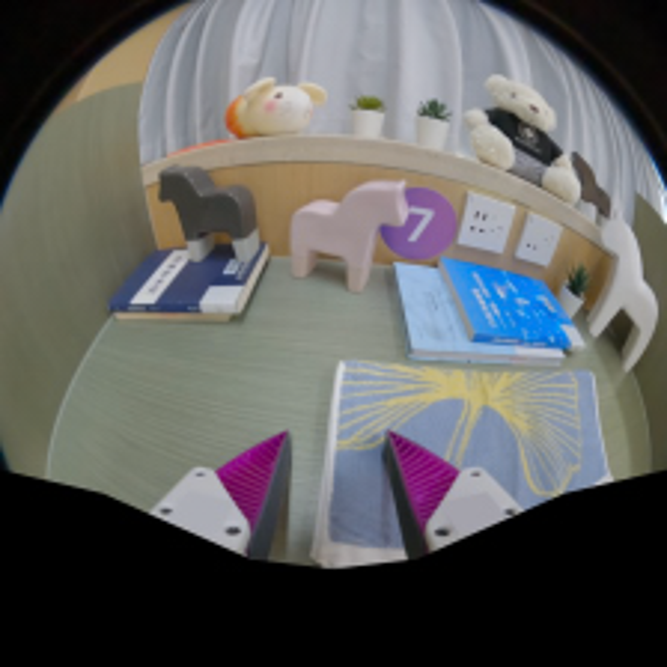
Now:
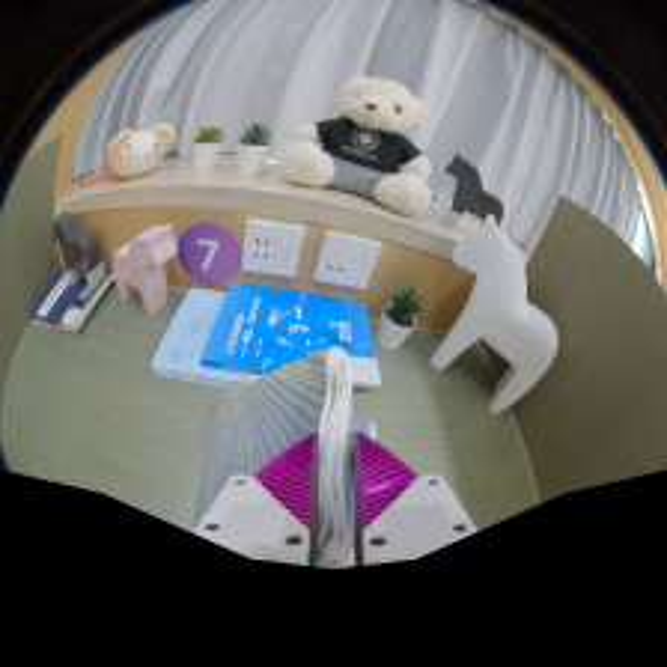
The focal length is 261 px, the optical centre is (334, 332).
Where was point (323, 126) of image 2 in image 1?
[491, 115]
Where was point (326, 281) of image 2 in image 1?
[523, 258]
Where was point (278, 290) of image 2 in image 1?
[484, 266]
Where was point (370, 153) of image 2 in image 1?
[535, 146]
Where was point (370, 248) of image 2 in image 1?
[555, 230]
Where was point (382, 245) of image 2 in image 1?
[562, 228]
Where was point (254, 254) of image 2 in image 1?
[471, 227]
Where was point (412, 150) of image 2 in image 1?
[557, 148]
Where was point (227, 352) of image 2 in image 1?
[492, 325]
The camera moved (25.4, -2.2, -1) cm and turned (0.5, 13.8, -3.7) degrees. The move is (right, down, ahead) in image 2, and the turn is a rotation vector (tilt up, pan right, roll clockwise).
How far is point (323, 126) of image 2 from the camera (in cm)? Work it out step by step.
Match in image 1: (491, 115)
Lens distortion: too large to triangulate
Estimated depth: about 33.3 cm
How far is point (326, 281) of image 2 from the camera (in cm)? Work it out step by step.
Match in image 1: (523, 258)
Lens distortion: too large to triangulate
Estimated depth: about 42.3 cm
